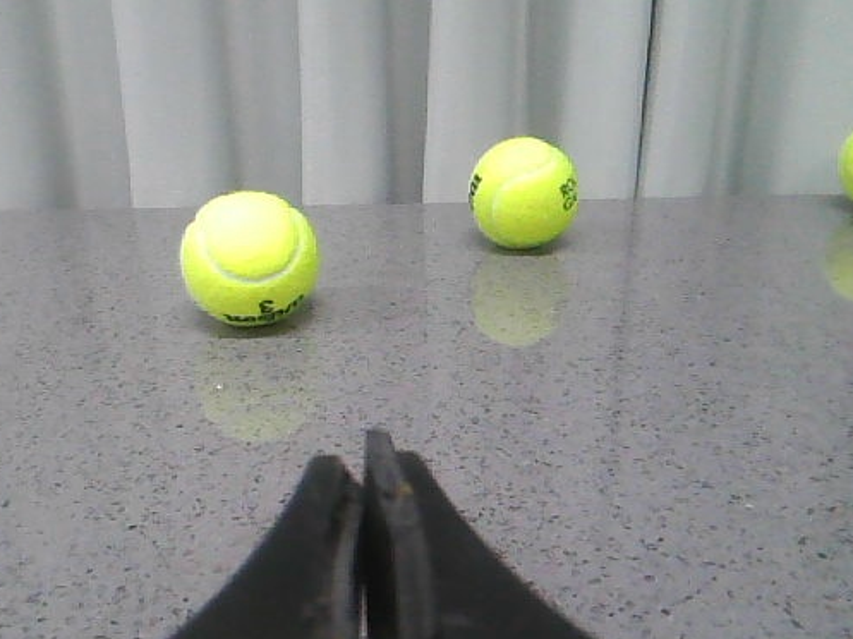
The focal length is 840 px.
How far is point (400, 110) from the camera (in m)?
0.649
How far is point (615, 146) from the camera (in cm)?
64.2
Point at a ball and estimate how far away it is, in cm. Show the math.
Location: (249, 261)
Opposite edges: (181, 258), (318, 258)
Span in pixels = 318 - 181 = 137 px
True span ~ 6.8 cm
Depth = focal length * true span / span in pixels = 840 * 6.8 / 137 = 41.7 cm
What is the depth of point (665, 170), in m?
0.648
